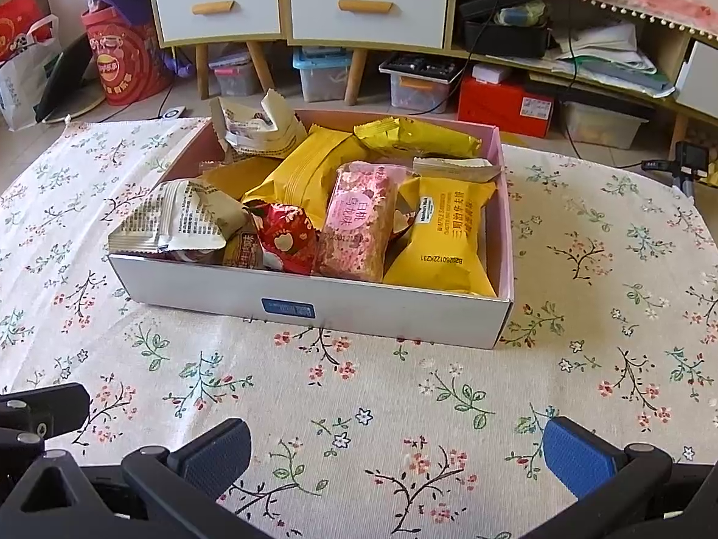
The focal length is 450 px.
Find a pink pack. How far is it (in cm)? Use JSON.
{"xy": [355, 222], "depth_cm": 26.2}
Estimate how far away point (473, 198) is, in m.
0.29
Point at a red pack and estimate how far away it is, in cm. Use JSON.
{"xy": [285, 234], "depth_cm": 24.1}
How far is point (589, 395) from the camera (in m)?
0.26
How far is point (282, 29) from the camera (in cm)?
91.6
